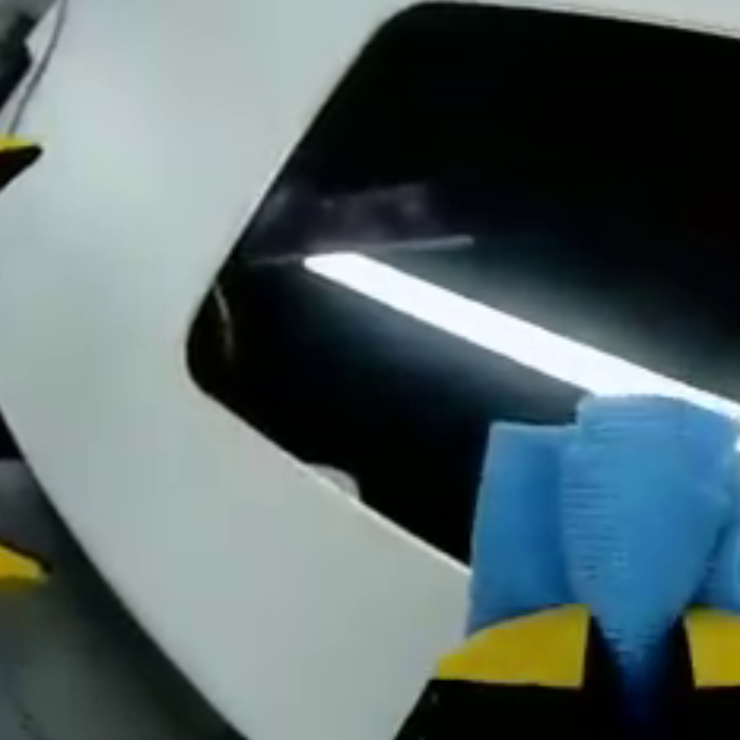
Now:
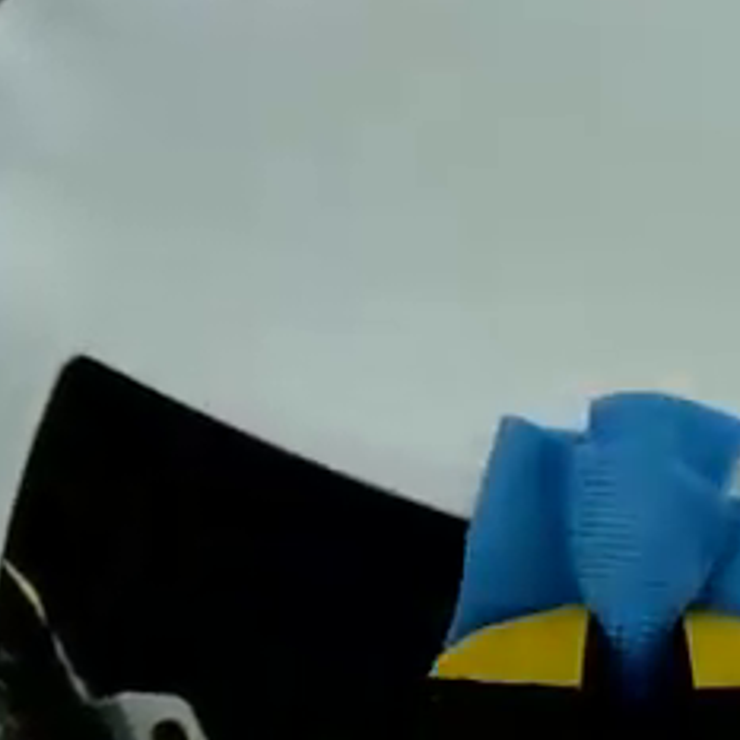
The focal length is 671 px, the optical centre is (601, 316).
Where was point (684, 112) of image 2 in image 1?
out of view
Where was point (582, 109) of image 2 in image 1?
out of view
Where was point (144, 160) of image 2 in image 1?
out of view
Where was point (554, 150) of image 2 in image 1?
out of view
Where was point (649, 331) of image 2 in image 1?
out of view
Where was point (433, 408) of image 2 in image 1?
out of view
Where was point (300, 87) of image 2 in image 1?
out of view
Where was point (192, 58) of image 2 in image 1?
out of view
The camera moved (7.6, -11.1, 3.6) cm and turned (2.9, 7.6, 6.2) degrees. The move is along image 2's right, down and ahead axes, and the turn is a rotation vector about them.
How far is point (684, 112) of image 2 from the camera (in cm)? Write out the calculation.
Same point in image 1: out of view, so can't triangulate
Depth ≈ 18.8 cm
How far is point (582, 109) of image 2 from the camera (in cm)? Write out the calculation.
Same point in image 1: out of view, so can't triangulate
Depth ≈ 19.5 cm
